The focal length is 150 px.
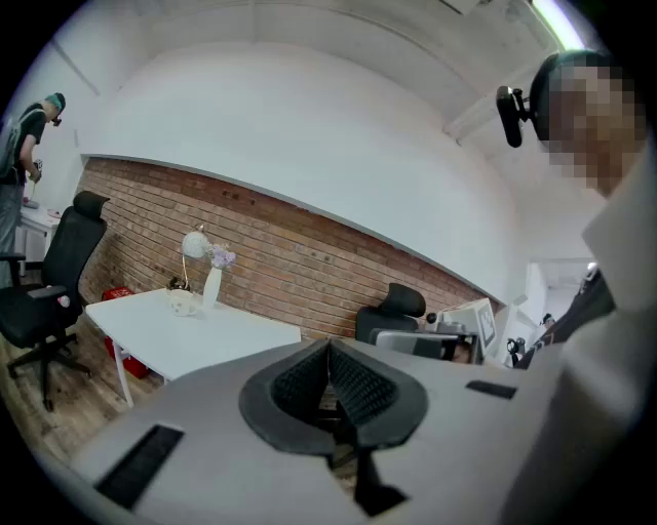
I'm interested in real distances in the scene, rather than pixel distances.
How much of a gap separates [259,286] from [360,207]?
0.74m

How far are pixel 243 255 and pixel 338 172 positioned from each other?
2.361 feet

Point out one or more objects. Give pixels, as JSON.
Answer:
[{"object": "cup", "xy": [181, 301]}]

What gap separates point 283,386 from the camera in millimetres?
62

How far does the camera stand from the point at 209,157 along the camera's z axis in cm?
64.3

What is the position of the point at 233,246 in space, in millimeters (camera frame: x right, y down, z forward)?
(-553, -92, 818)

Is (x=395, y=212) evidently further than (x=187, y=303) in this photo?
Yes

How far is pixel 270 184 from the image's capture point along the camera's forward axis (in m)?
0.73

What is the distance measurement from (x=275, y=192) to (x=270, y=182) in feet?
0.20

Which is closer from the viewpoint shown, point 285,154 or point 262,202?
point 285,154

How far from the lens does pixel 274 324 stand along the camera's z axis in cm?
81.9

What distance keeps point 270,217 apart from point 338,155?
0.55m

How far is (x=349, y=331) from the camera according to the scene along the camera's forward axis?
97.6 centimetres

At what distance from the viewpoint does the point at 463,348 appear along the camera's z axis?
14.1 cm

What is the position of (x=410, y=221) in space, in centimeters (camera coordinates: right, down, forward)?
(52.2, -26.0, 91.4)

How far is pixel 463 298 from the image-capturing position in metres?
1.25

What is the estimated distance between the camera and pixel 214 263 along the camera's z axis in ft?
2.06
